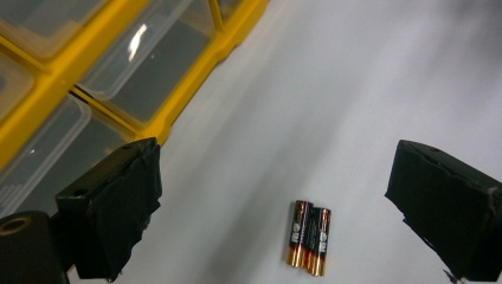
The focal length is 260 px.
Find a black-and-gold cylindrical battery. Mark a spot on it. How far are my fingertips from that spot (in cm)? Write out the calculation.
Where the fingertips would meet: at (272, 159), depth ~ 11.4 cm
Black-and-gold cylindrical battery: at (297, 259), depth ~ 19.0 cm
Forward = object depth - fingertip depth = 19.0 - 11.4 = 7.6 cm
Right of the fingertips ~ 2.5 cm
Down from the fingertips ~ 8.0 cm
Straight-line distance = sqrt(forward**2 + right**2 + down**2) = sqrt(7.6**2 + 2.5**2 + 8.0**2) = 11.3 cm
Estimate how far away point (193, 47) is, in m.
0.220
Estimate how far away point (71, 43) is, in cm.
12.9
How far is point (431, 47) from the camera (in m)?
0.247
